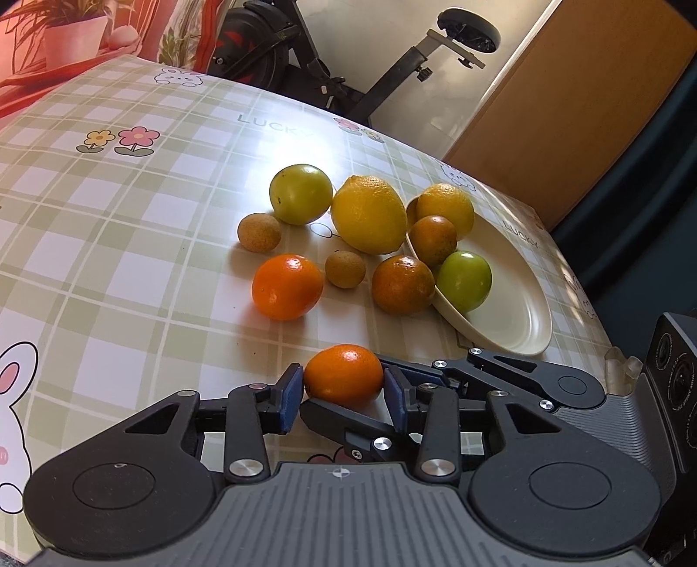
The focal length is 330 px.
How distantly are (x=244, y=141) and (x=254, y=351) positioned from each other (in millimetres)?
226

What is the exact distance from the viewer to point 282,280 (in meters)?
0.172

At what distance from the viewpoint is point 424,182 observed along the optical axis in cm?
41.2

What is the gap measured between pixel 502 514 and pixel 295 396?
3.60 inches

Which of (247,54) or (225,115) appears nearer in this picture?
(225,115)

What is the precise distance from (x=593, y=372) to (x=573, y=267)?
372 mm

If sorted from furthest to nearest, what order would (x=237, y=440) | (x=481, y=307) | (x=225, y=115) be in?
(x=225, y=115) > (x=481, y=307) > (x=237, y=440)

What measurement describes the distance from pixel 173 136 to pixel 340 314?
8.99 inches

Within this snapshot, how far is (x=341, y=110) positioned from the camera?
99.7cm

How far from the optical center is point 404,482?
5.6 cm

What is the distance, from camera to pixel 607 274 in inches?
20.32

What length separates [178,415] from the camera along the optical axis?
3.04 inches

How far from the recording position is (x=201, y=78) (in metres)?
0.358

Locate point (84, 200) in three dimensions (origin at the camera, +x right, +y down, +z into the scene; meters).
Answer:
(-0.183, -0.066, 0.171)

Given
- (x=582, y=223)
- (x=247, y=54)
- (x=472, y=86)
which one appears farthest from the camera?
(x=472, y=86)

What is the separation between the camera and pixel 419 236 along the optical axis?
0.870ft

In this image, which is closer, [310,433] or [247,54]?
[310,433]

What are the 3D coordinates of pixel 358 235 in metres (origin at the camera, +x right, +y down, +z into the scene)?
(0.012, -0.043, 0.234)

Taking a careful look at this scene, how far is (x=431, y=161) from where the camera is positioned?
488 millimetres

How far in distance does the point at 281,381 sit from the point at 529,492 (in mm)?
98

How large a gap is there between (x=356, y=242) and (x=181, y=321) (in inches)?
5.34

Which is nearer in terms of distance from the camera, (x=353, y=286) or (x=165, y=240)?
(x=165, y=240)

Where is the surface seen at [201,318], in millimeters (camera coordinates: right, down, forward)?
(-77, 13, 170)
